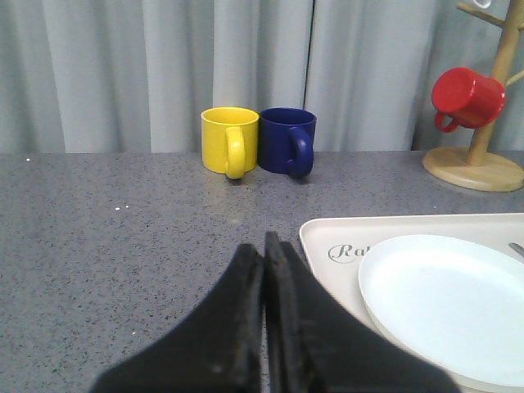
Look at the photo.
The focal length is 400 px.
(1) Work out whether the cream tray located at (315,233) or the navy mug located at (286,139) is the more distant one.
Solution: The navy mug.
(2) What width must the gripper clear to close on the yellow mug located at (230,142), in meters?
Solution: Approximately 0.082 m.
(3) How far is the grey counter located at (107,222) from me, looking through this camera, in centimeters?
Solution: Approximately 48.1 cm.
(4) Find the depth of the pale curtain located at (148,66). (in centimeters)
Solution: Approximately 61.7 cm.
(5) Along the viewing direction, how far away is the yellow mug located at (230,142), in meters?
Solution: Approximately 0.559 m.
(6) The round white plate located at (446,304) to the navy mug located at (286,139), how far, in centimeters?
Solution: Approximately 30.5 cm.
